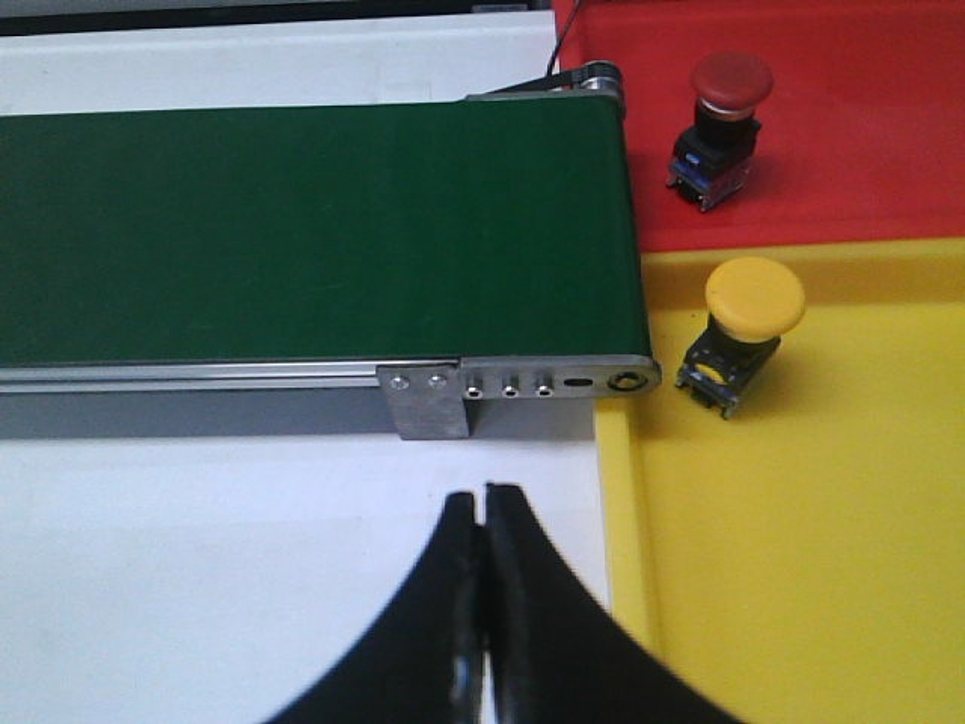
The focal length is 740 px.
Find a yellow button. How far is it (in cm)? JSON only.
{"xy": [756, 294], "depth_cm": 29.4}
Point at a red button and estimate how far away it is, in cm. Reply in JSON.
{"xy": [732, 82], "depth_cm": 36.0}
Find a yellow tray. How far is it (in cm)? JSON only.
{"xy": [786, 546], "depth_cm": 31.8}
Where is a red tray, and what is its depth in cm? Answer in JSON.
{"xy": [860, 159], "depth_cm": 43.2}
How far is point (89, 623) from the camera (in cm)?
32.1
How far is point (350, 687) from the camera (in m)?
0.066
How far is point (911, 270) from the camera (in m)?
0.364
